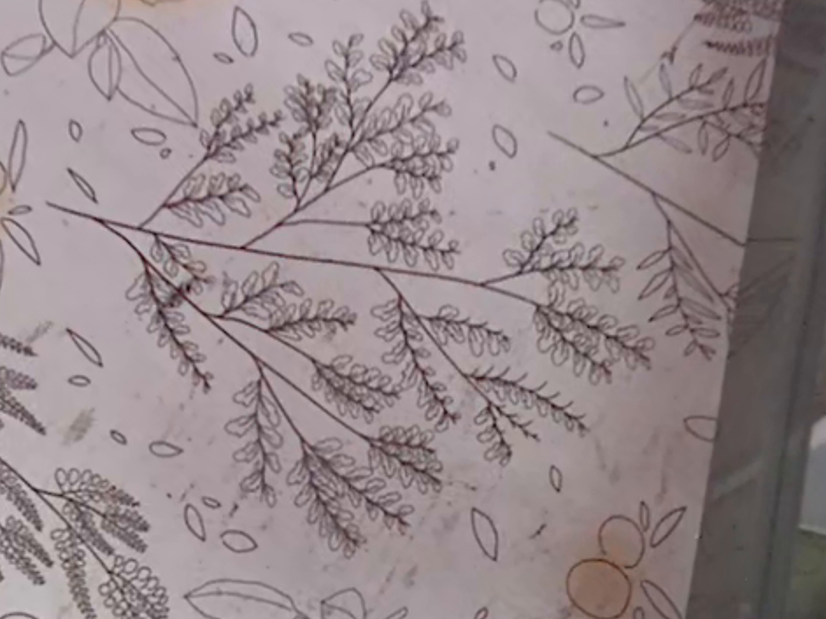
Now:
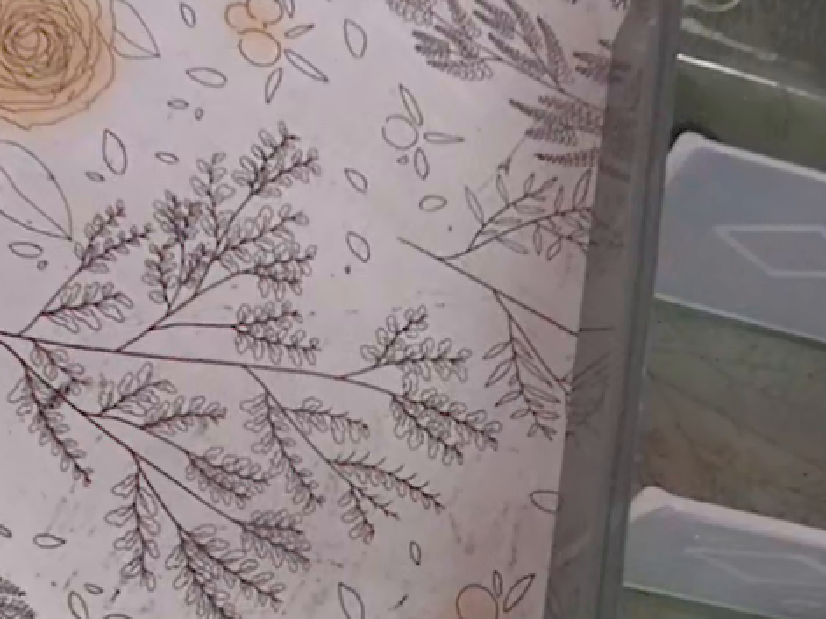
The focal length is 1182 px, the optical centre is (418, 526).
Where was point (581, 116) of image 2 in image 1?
[756, 0]
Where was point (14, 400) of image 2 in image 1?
[133, 298]
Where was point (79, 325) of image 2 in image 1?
[203, 218]
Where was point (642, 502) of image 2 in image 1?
out of view
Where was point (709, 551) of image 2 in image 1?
out of view
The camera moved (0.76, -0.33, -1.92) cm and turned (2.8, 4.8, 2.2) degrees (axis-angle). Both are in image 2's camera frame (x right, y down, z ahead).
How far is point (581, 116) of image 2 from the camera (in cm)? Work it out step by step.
In image 1: (756, 0)
Lens distortion: small, but non-square pixels can throw off triangulation
Depth by eye ≈ 28.2 cm
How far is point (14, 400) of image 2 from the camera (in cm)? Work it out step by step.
In image 1: (133, 298)
Lens distortion: small, but non-square pixels can throw off triangulation
Depth by eye ≈ 24.1 cm
